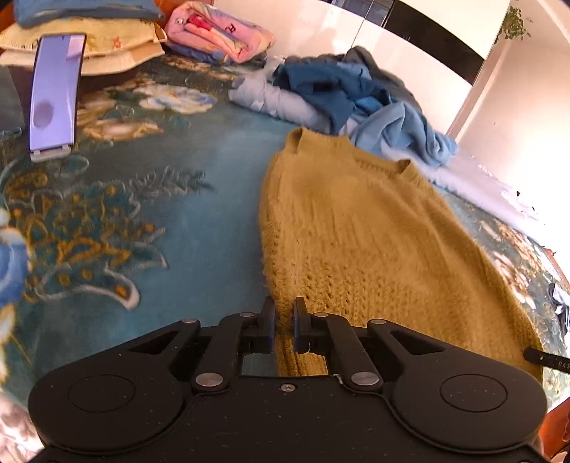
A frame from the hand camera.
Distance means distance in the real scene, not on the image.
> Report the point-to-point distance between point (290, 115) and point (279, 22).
1.488 m
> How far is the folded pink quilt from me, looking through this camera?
0.821 m
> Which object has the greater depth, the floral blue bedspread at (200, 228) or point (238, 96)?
Point (238, 96)
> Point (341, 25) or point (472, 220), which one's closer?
Point (472, 220)
